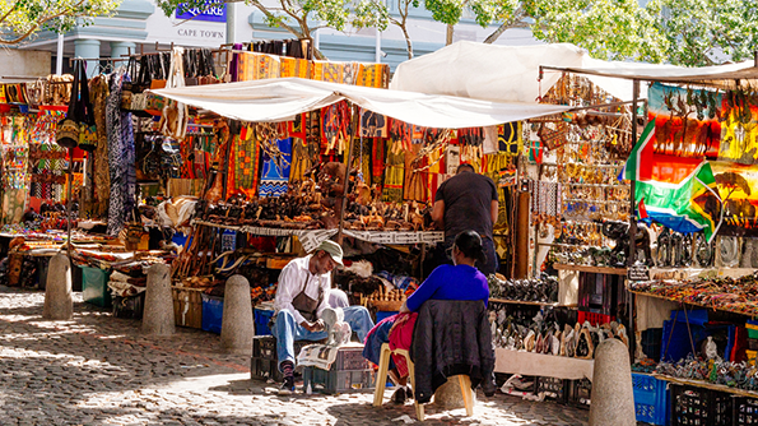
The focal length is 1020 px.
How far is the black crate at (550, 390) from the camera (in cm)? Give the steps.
Opposite edges: (535, 385), (563, 389)
True size: about 22.2 cm
Size in the image = sqrt((563 - 535)^2 + (389 - 385)^2) = 28 px
Distance = focal length * true size / size in the image = 1020 * 22.2 / 28 = 808.7 cm
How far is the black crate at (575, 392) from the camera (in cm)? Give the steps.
Opposite edges: (560, 392), (590, 392)
True size: about 23.7 cm
Size in the image = 590 - 560 = 30 px
Distance = focal length * true size / size in the image = 1020 * 23.7 / 30 = 805.8 cm
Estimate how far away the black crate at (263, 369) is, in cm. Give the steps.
Opposite edges: (250, 375), (281, 375)
True size: about 26.5 cm
Size in the image = 281 - 250 = 31 px
Distance = focal length * true size / size in the image = 1020 * 26.5 / 31 = 871.9 cm
